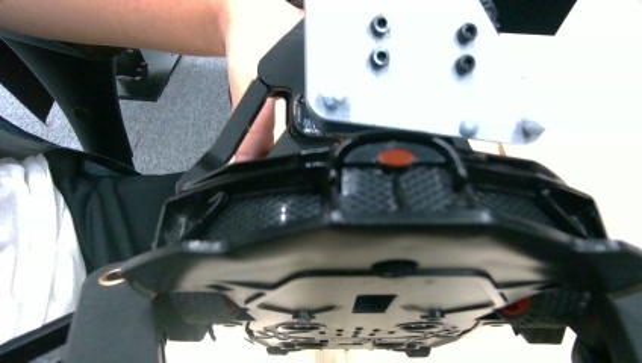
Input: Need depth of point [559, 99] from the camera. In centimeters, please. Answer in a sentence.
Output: The range from the camera to point [559, 99] is 33 cm.
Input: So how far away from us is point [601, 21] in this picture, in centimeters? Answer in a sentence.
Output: Judging by eye, point [601, 21] is 43 cm from the camera.
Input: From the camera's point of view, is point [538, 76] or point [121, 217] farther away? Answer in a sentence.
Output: For point [121, 217] versus point [538, 76], the deeper object is point [538, 76].
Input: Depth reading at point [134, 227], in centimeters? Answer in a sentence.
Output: In this image, the depth of point [134, 227] is roughly 30 cm.
